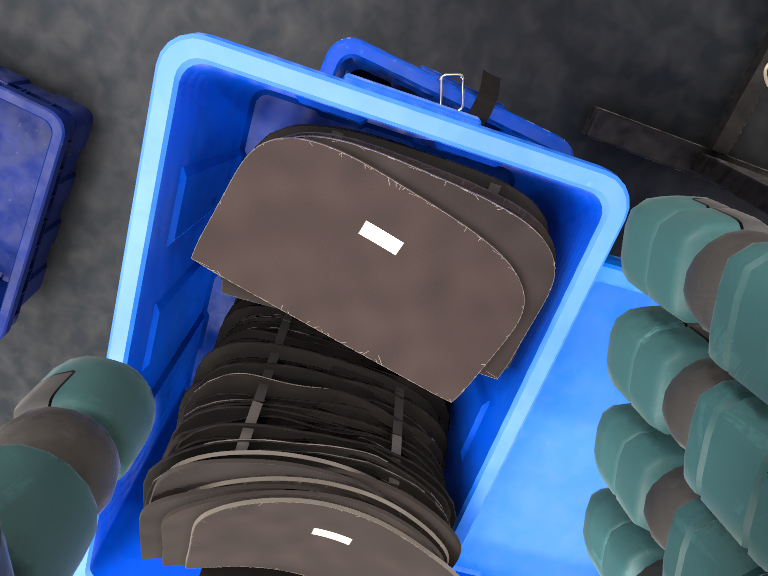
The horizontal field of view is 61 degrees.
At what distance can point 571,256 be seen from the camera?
1.885ft

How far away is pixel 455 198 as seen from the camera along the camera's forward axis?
0.556m

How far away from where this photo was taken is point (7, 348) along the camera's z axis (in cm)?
131.7

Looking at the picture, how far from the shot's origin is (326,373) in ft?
2.322

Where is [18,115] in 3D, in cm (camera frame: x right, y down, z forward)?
(-63.1, -29.8, 112.3)

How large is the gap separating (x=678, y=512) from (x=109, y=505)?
2.322ft

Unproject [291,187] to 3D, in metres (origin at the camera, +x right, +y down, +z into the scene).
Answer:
(-0.078, -0.085, 0.551)

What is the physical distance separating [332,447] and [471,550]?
660 millimetres

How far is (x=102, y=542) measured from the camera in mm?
736

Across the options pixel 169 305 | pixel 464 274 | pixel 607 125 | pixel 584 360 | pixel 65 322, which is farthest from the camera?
pixel 65 322

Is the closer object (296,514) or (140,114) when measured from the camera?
(296,514)

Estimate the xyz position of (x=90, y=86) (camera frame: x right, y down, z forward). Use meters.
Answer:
(-0.498, -0.342, 1.104)

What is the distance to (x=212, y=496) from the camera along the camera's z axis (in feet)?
1.865

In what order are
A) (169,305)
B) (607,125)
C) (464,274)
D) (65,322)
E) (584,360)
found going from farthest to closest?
1. (65,322)
2. (607,125)
3. (584,360)
4. (169,305)
5. (464,274)

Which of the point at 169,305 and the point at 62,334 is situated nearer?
the point at 169,305

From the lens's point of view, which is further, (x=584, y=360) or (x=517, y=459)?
(x=517, y=459)

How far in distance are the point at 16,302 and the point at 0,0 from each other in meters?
0.493

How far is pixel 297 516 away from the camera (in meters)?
0.602

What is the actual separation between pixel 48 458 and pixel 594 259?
19.21 inches

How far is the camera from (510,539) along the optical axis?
1.141 meters

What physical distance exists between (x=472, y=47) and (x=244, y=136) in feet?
1.501

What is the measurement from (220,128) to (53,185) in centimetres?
49.4

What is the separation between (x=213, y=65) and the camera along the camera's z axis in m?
0.495
